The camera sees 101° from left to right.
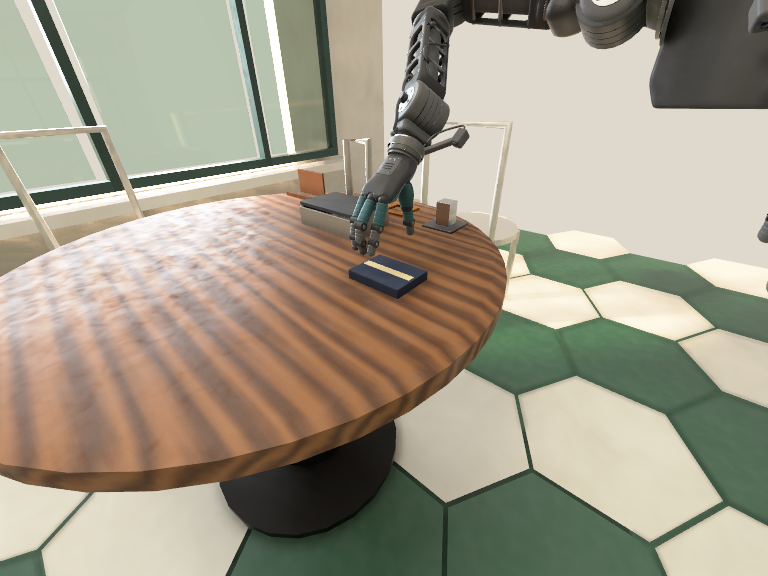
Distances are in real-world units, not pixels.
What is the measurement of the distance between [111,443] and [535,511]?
1050mm

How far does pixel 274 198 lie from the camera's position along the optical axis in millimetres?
1116

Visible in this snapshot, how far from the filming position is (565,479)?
991mm

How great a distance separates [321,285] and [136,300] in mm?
316

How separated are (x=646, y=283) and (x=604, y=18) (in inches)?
80.69

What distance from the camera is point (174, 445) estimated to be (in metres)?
0.316

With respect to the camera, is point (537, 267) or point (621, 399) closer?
point (621, 399)

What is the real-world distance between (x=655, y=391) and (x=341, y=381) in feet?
4.879

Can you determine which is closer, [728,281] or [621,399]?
[621,399]

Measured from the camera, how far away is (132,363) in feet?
1.361

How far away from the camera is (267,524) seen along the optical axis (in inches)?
34.51

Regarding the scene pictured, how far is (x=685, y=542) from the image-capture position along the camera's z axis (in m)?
0.847

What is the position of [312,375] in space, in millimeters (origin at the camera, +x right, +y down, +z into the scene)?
(-88, 108, 391)

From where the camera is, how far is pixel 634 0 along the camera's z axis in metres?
0.474

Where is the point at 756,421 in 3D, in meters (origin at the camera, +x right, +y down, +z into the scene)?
(1.356, 0.486, 1.155)

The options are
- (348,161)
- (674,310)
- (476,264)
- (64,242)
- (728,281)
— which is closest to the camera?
(476,264)

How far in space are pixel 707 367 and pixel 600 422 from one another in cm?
67.7

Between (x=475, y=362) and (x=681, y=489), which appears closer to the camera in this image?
(x=681, y=489)

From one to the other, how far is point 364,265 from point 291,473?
2.479 ft

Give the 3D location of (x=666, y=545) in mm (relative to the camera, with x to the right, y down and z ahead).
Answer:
(749, 683, 842)

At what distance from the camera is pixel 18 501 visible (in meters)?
0.962

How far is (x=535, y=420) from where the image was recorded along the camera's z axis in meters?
1.174

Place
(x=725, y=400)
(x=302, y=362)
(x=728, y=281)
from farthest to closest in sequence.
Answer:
(x=728, y=281)
(x=725, y=400)
(x=302, y=362)
